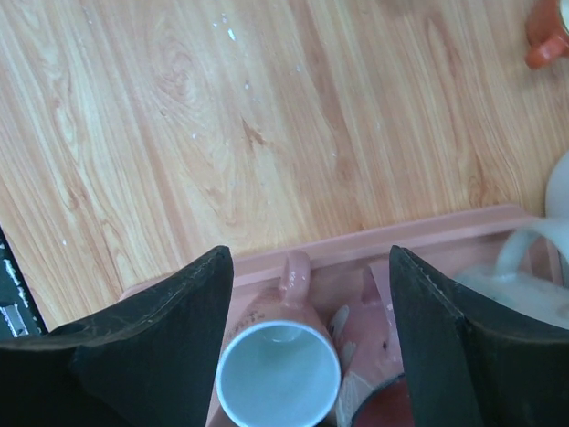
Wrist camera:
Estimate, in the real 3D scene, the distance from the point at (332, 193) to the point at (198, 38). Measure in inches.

6.0

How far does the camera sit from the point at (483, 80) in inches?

11.5

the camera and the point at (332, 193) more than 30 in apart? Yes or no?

no

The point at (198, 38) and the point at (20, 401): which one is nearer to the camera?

point at (20, 401)

